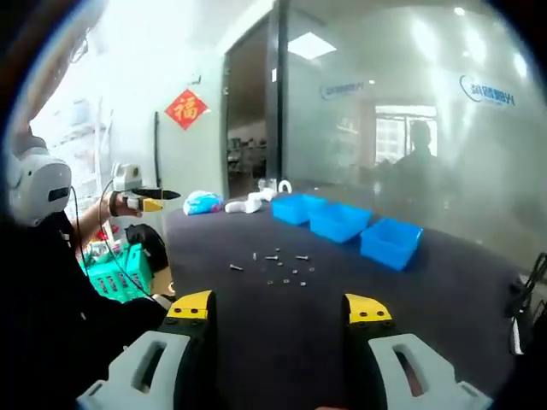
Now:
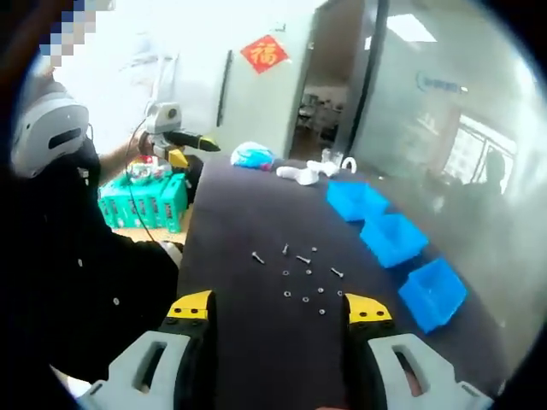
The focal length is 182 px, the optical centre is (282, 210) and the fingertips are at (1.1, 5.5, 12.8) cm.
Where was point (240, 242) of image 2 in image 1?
[217, 262]
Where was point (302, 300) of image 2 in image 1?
[283, 282]
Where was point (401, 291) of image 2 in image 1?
[362, 250]
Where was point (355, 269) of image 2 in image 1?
[317, 252]
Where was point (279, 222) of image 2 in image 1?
[242, 241]
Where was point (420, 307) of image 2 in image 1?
[383, 251]
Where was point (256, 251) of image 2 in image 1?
[233, 263]
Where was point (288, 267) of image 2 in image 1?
[262, 266]
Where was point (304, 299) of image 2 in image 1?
[285, 281]
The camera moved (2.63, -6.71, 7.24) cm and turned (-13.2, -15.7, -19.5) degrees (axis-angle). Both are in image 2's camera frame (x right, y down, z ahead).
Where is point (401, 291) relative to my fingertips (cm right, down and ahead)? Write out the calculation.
Same point in image 1: (362, 250)
Lens distortion: too large to triangulate
Depth ≈ 26.0 cm
Right of the camera ≈ 22.0 cm
Down from the camera ≈ 15.1 cm
From the fingertips = (right, down, depth) − fingertips = (22.0, 15.1, 26.0) − (1.1, 5.5, 12.8) = (20.9, 9.6, 13.2) cm
Between the fingers? no
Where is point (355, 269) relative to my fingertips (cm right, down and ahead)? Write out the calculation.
Same point in image 1: (317, 252)
Lens distortion: too large to triangulate
Depth ≈ 30.6 cm
Right of the camera ≈ 13.6 cm
Down from the camera ≈ 11.0 cm
From the fingertips = (right, down, depth) − fingertips = (13.6, 11.0, 30.6) − (1.1, 5.5, 12.8) = (12.5, 5.5, 17.8) cm
Between the fingers? no
